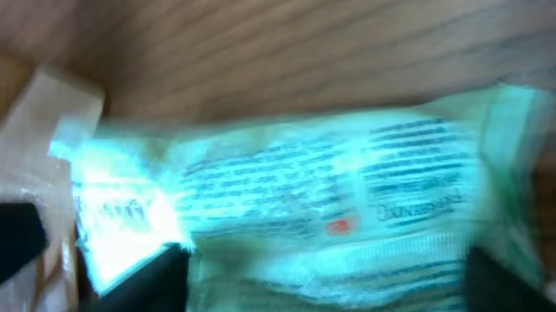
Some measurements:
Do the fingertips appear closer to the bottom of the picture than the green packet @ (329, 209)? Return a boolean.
True
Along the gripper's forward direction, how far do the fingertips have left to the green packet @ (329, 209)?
Around 10mm
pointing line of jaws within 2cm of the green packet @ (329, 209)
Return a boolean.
True
